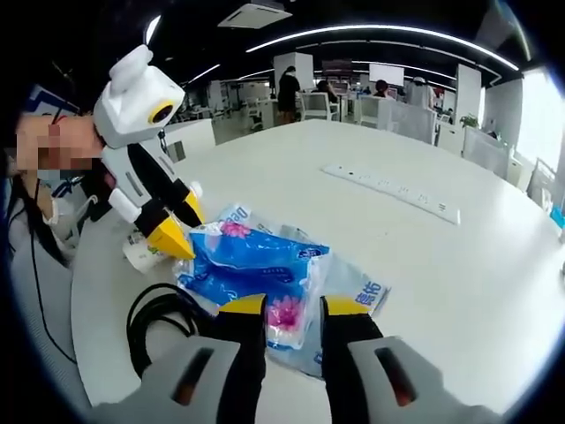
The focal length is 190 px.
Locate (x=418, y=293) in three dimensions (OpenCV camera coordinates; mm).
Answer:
(135, 83, 149)

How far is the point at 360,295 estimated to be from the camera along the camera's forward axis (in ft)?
0.48

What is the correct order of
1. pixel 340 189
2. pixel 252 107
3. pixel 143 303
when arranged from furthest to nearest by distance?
pixel 252 107, pixel 340 189, pixel 143 303

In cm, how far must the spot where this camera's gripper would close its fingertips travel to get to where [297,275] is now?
1.5

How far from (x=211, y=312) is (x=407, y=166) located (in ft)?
1.65

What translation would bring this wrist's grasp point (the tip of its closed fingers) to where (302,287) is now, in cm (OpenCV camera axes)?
(-0.2, 0.1, 1.0)

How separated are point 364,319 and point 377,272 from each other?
11.8cm

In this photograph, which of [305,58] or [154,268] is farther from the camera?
[305,58]

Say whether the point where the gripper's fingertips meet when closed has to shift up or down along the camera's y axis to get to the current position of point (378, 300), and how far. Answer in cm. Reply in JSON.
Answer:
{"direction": "down", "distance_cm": 1.9}

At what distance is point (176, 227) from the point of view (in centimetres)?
14.4

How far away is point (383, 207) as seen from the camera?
271mm

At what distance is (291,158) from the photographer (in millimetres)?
449

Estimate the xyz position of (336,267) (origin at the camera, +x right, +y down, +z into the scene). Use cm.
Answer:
(4.7, 5.2, 17.8)

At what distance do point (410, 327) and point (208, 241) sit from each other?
0.723ft

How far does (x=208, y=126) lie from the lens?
1.70m

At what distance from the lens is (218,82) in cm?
450.2

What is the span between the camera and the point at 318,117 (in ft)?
8.38

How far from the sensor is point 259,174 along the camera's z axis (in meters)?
0.39

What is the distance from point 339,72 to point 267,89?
2936 mm

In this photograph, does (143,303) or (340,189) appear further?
(340,189)

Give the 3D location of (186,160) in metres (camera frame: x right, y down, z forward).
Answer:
(-0.350, -0.186, 0.543)

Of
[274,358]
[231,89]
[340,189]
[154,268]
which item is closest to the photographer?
[274,358]

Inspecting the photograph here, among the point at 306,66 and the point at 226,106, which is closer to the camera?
the point at 306,66

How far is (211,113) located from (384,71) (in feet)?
16.41

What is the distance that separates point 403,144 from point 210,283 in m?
0.73

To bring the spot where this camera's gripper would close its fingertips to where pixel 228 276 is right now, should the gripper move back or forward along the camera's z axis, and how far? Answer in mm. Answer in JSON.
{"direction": "forward", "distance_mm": 28}

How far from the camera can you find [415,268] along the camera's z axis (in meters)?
0.17
